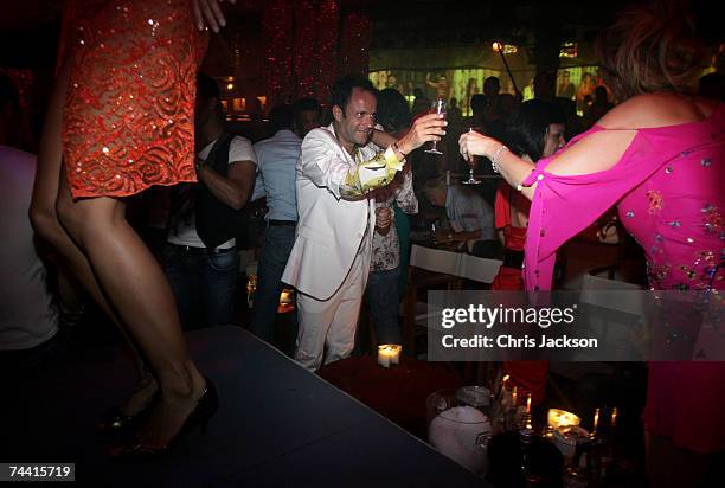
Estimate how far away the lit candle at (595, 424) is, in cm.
158.3
